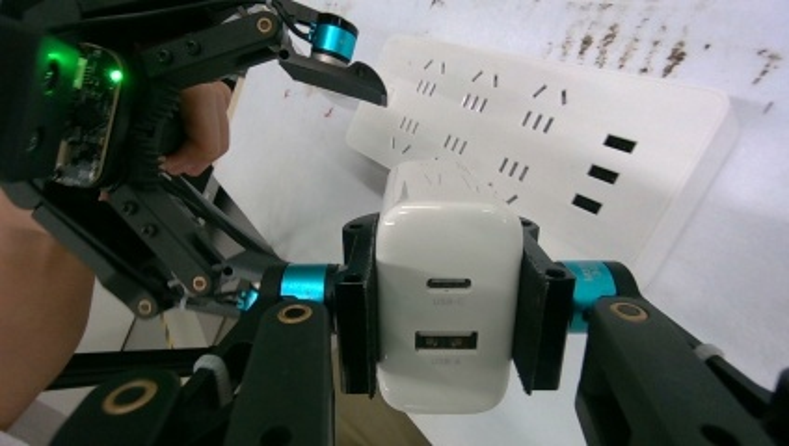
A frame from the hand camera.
I need the width of the charger.
A) 5.4 cm
B) 9.8 cm
C) 1.6 cm
D) 2.9 cm
=> D)
What's the real length of the charger, longest dimension?
A) 9.8 cm
B) 5.5 cm
=> B)
